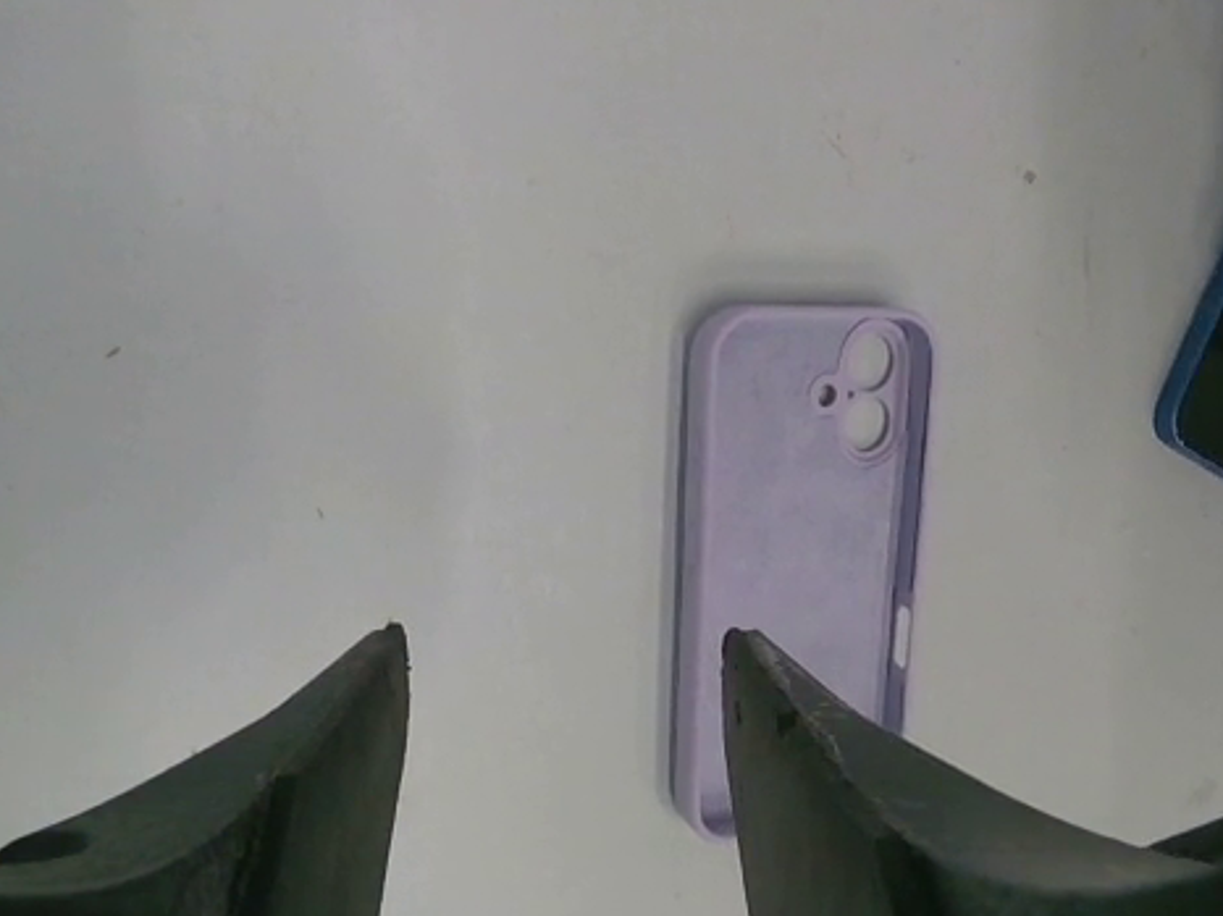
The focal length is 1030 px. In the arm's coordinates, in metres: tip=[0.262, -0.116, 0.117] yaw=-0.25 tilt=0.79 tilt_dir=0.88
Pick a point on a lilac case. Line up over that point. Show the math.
Lilac case: at (801, 523)
Spot straight below the gripper: (396, 522)
Gap right in the picture ≈ 0.116 m
Gap up in the picture ≈ -0.011 m
Picture right, in the arm's axes = (cos(yaw), sin(yaw)) = (cos(-0.25), sin(-0.25)) = (0.969, -0.247)
Picture up, in the arm's axes = (-sin(yaw), cos(yaw)) = (0.247, 0.969)
Move = gap right * picture right + gap up * picture up = 0.116 * (0.969, -0.247) + (-0.011) * (0.247, 0.969) = (0.110, -0.039) m
Target = tip + move = (0.262, -0.116) + (0.110, -0.039) = (0.372, -0.155) m
Length of the move = sqrt(0.110^2 + (-0.039)^2) = 0.117 m
Already lined up (within 0.02 m)? 0.117 >= 0.02, so no
